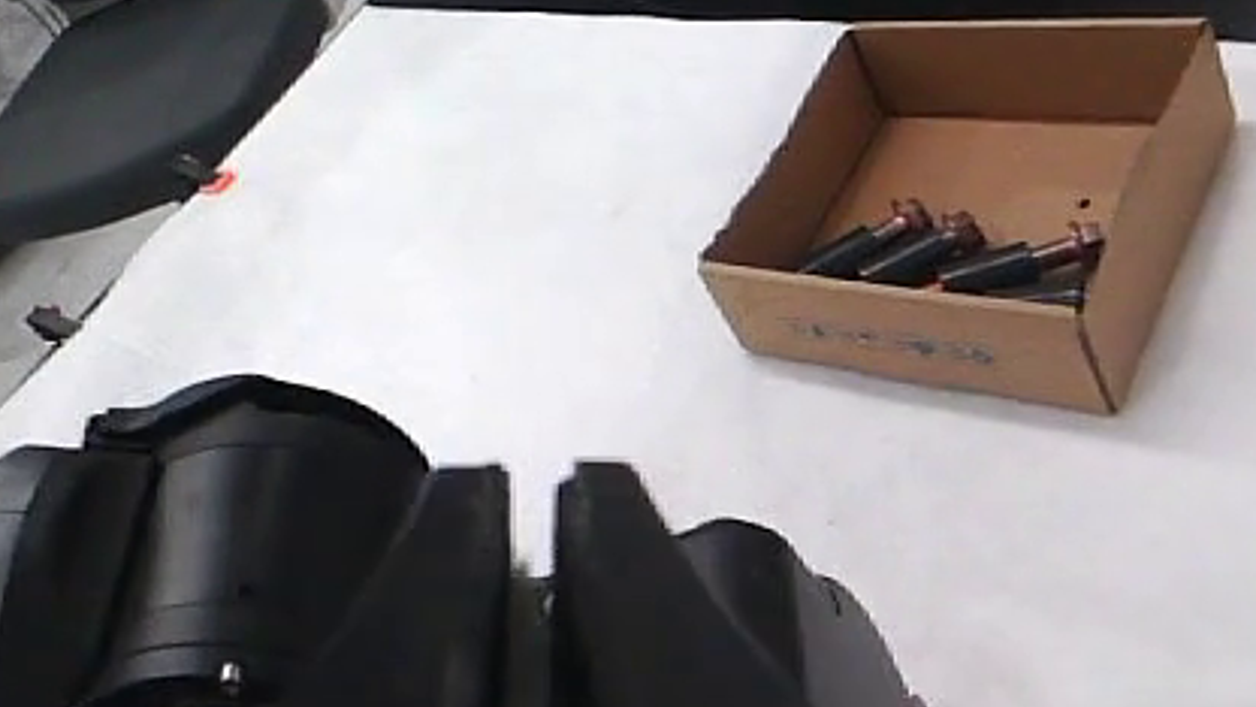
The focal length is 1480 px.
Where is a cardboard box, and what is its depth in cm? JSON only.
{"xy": [1031, 125], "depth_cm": 61.2}
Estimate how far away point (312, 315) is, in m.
0.757
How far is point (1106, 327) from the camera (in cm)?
48.8
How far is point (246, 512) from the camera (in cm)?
27.3
